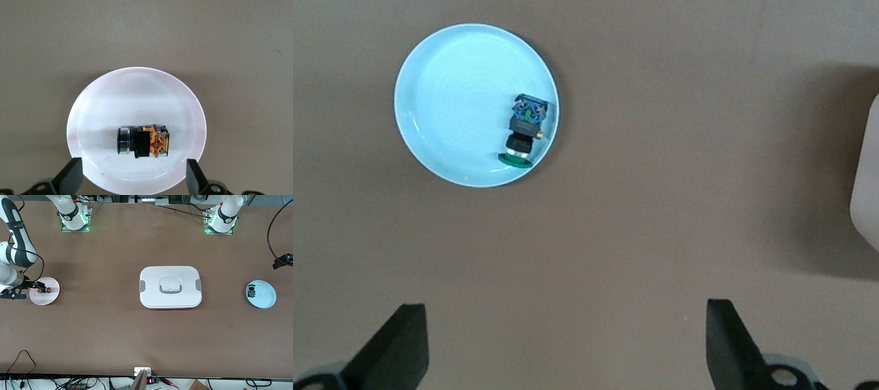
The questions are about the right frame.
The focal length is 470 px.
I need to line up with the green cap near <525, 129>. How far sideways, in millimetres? Left: 70 millimetres.
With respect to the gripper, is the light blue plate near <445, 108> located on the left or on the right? Left.
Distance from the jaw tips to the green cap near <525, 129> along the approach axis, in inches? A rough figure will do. 14 inches.
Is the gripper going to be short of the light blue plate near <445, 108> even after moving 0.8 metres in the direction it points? Nope.
